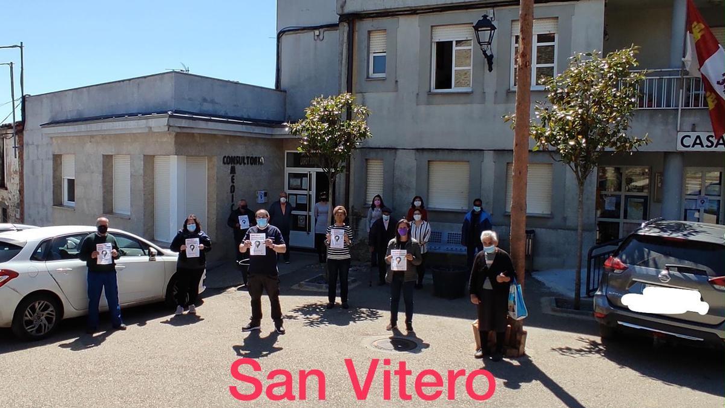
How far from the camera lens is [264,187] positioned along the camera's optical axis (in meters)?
15.6

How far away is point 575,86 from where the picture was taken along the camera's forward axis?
9.30 m

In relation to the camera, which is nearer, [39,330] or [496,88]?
[39,330]

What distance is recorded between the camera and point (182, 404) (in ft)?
18.5

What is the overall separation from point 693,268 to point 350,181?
912 cm

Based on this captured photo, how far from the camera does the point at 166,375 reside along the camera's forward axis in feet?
21.2

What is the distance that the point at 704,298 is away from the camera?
21.5 feet

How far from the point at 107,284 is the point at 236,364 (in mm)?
2812

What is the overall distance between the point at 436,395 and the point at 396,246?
2.86 meters

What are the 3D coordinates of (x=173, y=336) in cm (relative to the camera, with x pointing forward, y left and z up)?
(818, 271, -190)

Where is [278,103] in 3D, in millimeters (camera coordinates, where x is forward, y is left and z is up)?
(16970, 2493, 2997)

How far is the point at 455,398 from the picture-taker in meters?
5.98

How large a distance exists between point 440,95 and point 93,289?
29.2 feet

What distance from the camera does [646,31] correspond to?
45.9ft

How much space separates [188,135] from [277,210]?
2731 mm

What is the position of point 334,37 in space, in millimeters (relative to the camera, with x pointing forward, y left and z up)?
(16940, 817, 4932)

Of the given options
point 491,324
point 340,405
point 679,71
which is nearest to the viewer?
point 340,405

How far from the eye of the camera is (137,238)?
31.1ft

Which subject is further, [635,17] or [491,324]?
[635,17]

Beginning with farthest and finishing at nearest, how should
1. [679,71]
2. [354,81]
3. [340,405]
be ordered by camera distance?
[354,81] → [679,71] → [340,405]

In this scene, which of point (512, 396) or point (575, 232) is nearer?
point (512, 396)

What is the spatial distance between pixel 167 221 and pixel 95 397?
8.58 meters

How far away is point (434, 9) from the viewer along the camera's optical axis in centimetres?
1380
